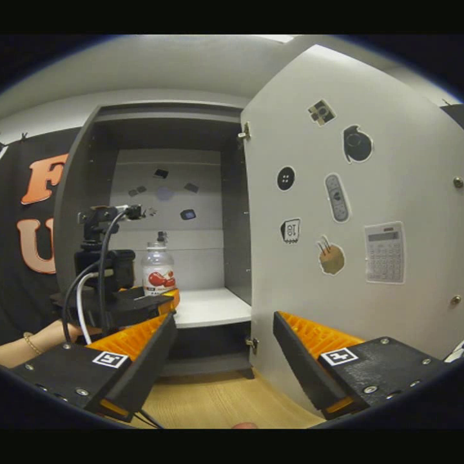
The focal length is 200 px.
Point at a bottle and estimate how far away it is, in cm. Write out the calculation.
Location: (158, 263)
Edge pixels: (141, 264), (173, 262)
Span in the image = √((173 − 141)² + (264 − 262)²) = 32 px
True span ≈ 6.5 cm
Distance = focal length × true span / span in the image = 200 × 6.5 / 32 = 40.6 cm
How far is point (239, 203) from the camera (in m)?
0.53
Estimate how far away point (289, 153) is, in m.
0.26
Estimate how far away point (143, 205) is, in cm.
66.8
